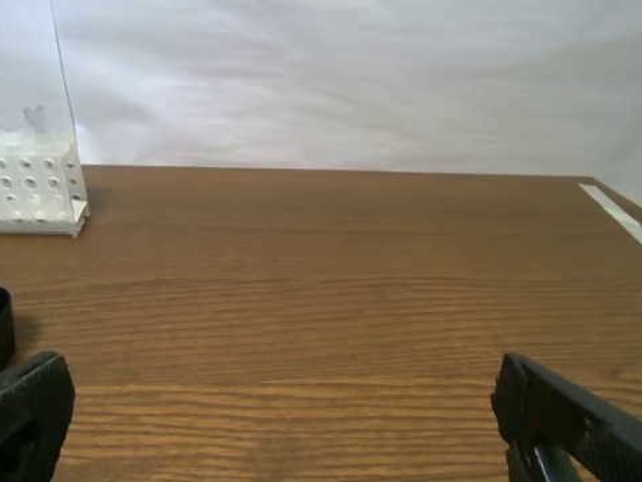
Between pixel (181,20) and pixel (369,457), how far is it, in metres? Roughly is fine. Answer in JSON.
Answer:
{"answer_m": 0.50}
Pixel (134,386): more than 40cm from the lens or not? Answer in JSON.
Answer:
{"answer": false}
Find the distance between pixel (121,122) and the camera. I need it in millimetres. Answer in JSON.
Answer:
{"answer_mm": 555}
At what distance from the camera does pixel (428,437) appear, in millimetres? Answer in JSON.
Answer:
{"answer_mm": 286}
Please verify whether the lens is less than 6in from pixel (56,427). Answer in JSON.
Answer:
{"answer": true}
